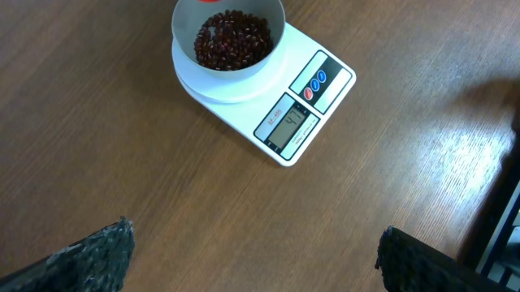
[request] How far left or right should I steer the arm to line up with the bowl at pixel column 193, row 11 in cm?
[reply] left by 7.7
[request] What is the lateral distance, with direction, from the gripper tips to the scale at pixel column 277, row 105 in cm?
[reply] right by 2.1
[request] How far in front of the end effector tip, along its axis, is the bowl at pixel column 193, row 11 in cm? Just the number.
[reply] 27.1
[request] how much further does the gripper need to advance to be level with the scale at pixel column 277, row 105
(in cm) Just the number.
[reply] 24.4
[request] in my own camera frame should I move up or down so I'm pointing straight at the bowl at pixel column 193, row 11
[reply] up
